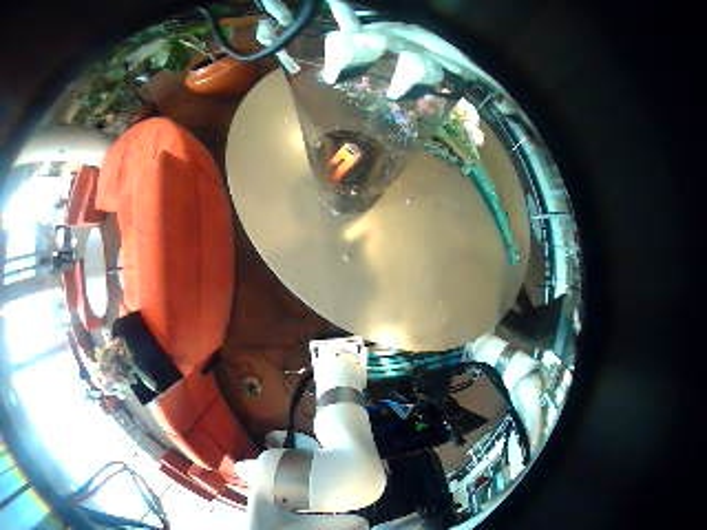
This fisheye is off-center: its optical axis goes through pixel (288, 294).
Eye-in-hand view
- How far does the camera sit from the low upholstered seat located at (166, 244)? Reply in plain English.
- The picture puts the low upholstered seat located at (166, 244) at a depth of 53.6 cm.
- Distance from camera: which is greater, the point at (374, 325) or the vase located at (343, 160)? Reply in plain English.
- Looking at the point at (374, 325) and the vase located at (343, 160), the one further back is the point at (374, 325).
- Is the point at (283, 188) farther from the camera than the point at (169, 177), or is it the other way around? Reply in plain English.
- Of the point at (283, 188) and the point at (169, 177), the one farther from the camera is the point at (169, 177).
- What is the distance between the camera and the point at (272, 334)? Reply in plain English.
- Looking through the camera, the point at (272, 334) is about 109.9 cm away.
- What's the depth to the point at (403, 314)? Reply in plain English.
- In camera coordinates, the point at (403, 314) has a depth of 27.6 cm.
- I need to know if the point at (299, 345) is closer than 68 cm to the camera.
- no
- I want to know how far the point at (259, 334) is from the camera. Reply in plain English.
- In this image, the depth of the point at (259, 334) is roughly 112.1 cm.
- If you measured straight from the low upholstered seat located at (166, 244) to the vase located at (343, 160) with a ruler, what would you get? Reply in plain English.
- distance from the low upholstered seat located at (166, 244) to the vase located at (343, 160) is roughly 67.3 cm
